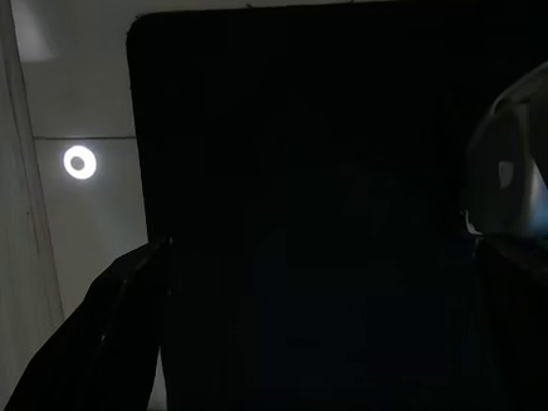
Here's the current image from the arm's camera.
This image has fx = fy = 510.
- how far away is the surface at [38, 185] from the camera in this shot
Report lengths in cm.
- about 66.2 cm
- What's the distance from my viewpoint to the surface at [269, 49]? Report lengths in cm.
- about 55.8 cm
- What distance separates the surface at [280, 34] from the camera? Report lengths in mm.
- about 552 mm
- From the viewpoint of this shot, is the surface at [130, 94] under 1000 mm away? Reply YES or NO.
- YES
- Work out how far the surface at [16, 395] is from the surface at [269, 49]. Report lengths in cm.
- about 52.8 cm
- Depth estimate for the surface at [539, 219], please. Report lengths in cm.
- about 26.9 cm
